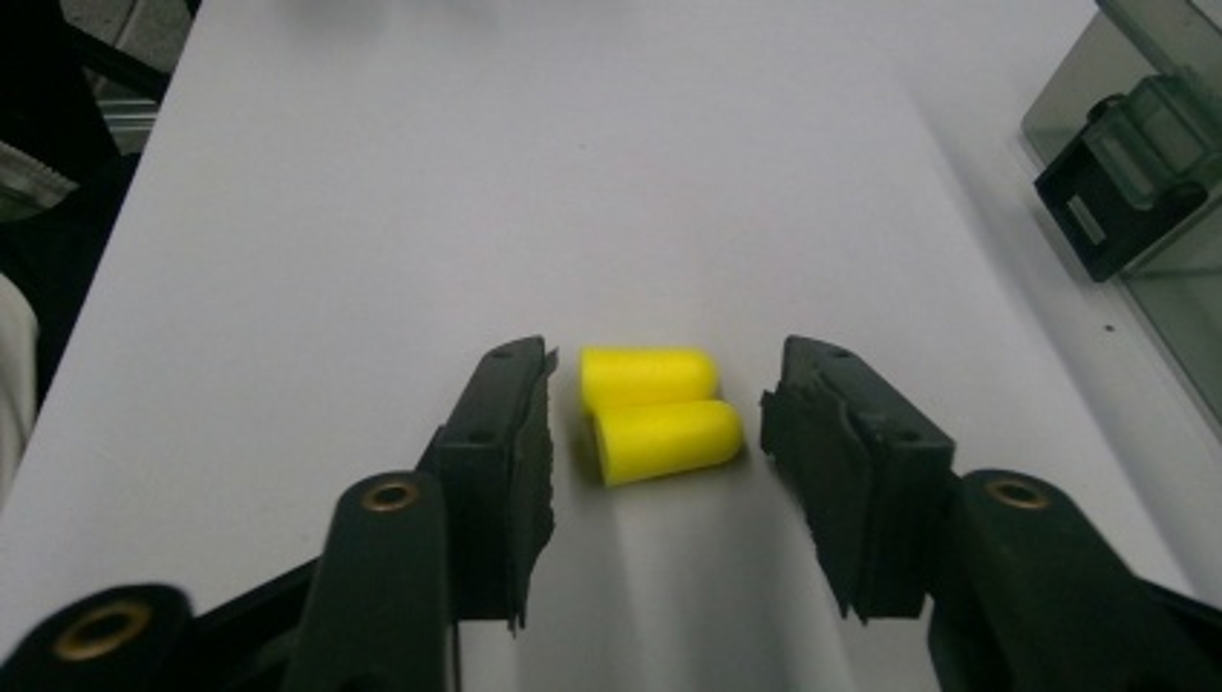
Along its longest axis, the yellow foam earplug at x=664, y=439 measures 2.4 cm.
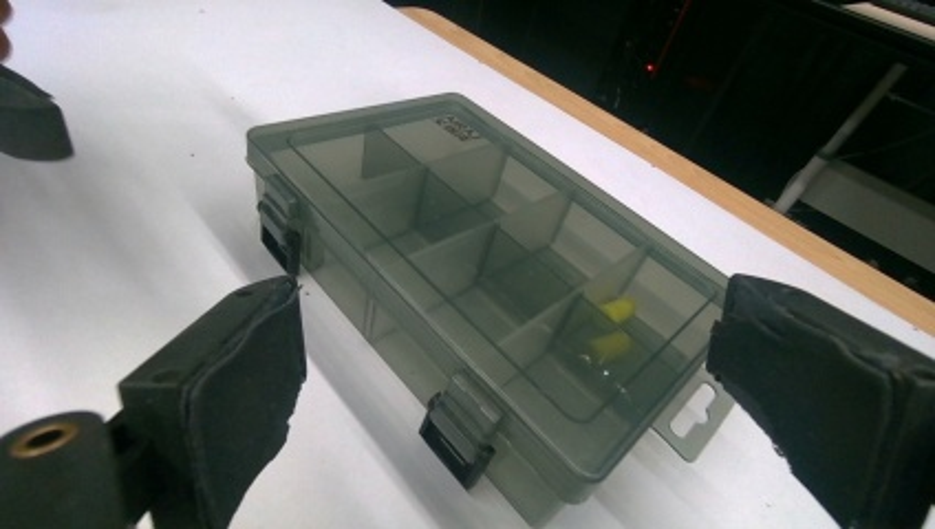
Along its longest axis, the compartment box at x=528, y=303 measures 21.3 cm.
